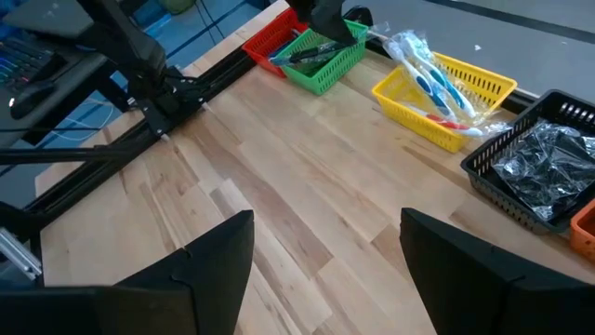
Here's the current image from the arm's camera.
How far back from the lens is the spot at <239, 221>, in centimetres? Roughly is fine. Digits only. 9
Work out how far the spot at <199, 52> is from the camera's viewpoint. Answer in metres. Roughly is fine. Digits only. 2.70
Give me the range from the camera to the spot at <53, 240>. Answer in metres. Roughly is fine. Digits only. 0.57
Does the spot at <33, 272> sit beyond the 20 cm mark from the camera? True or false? True.
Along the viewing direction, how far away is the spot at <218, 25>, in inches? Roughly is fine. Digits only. 113
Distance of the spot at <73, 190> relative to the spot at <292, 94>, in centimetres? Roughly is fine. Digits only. 48
